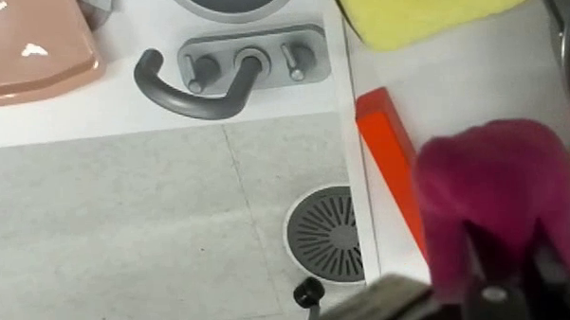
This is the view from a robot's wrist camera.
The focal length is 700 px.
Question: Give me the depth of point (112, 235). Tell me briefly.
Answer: Its depth is about 4.8 feet.

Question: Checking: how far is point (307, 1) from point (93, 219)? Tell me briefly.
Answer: I get 2.9 feet.

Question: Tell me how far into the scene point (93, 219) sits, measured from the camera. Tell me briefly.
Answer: 4.7 feet or so.

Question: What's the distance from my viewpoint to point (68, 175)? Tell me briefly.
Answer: Looks like 4.6 feet.

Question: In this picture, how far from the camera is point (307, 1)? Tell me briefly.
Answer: I'd say 2.4 feet.

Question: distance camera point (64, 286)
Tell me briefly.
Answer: I'd say 5.1 feet.

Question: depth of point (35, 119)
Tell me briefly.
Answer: 2.7 feet.

